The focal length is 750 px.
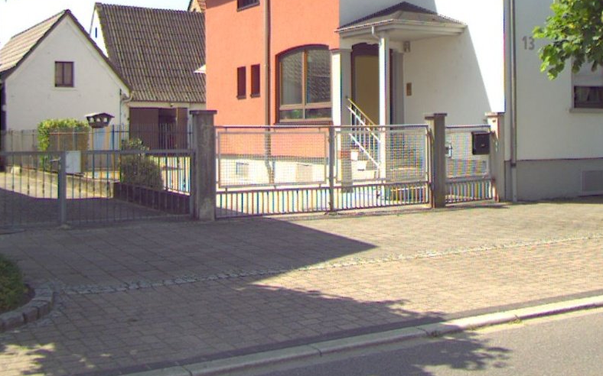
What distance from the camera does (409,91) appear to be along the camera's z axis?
16777 millimetres

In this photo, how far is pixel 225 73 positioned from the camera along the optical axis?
796 inches

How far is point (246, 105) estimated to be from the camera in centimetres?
1928

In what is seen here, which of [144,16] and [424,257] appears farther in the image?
[144,16]

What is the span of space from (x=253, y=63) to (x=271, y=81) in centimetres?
129

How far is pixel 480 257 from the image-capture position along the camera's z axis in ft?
29.8

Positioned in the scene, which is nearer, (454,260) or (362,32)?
(454,260)

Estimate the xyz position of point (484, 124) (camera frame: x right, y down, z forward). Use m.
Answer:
(3.49, -1.19, 14.64)

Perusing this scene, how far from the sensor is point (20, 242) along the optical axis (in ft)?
30.6

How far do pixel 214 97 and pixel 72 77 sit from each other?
24.7 ft

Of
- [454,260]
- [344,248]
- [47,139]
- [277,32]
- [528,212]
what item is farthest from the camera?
[47,139]

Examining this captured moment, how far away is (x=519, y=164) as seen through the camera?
49.4 ft

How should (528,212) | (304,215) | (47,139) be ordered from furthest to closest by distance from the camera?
(47,139)
(528,212)
(304,215)

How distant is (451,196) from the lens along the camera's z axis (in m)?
14.8

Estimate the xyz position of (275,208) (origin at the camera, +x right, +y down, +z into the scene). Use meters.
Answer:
(-0.44, 0.30, 12.36)

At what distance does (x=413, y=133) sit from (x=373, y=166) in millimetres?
3887

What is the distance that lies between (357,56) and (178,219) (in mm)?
6998

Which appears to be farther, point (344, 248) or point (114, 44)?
point (114, 44)

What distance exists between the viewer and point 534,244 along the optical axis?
387 inches

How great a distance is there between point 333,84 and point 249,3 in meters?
3.99

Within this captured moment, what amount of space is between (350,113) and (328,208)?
3769 mm

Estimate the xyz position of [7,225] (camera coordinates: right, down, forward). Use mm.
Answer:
(-4295, 518, 10884)

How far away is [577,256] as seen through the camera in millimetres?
9268
